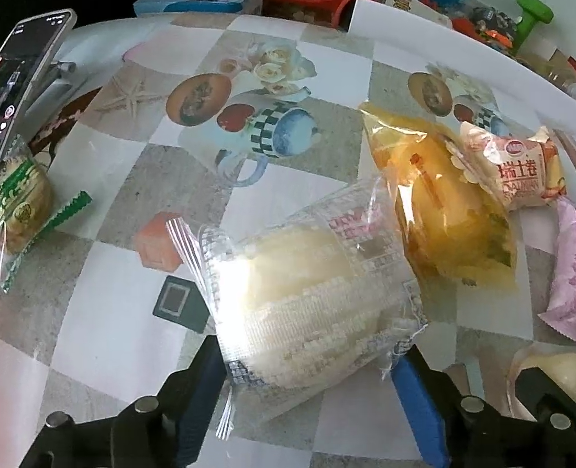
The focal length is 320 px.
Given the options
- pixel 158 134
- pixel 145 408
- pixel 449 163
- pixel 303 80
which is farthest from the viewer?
pixel 303 80

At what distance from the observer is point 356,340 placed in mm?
91

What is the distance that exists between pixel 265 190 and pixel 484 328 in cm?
13.4

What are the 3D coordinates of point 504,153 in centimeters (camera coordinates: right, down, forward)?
(12.6, -5.0, 15.5)

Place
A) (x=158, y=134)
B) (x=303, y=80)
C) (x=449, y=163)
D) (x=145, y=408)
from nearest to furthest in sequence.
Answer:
(x=145, y=408)
(x=449, y=163)
(x=158, y=134)
(x=303, y=80)

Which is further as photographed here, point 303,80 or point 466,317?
point 303,80

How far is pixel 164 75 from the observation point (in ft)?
0.651

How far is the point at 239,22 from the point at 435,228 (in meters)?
0.236

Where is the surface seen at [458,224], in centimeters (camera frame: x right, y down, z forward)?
(7.1, -0.5, 12.2)

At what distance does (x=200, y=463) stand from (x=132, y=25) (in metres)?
0.368

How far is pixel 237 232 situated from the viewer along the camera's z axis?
0.490 feet

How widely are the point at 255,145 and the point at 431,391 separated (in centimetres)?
15.0

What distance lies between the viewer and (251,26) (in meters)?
0.232

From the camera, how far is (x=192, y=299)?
0.434 ft

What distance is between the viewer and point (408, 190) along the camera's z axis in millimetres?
143

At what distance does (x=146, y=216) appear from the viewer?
14.9cm

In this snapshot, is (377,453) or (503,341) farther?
(503,341)

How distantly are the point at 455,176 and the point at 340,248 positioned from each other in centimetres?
6.9

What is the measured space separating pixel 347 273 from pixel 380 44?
0.242 m

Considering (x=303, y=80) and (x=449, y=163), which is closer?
(x=449, y=163)

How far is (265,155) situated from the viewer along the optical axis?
173 millimetres

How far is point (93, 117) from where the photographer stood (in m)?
0.168

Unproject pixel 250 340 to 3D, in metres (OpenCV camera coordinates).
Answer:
(-0.011, 0.030, 0.089)
